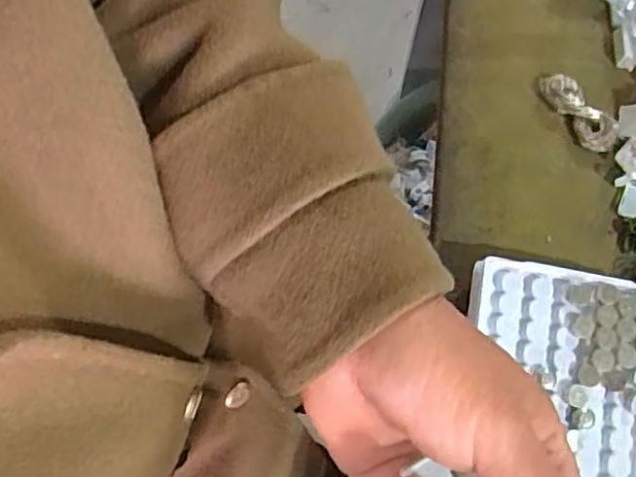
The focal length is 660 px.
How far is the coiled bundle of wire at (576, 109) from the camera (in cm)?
39.4
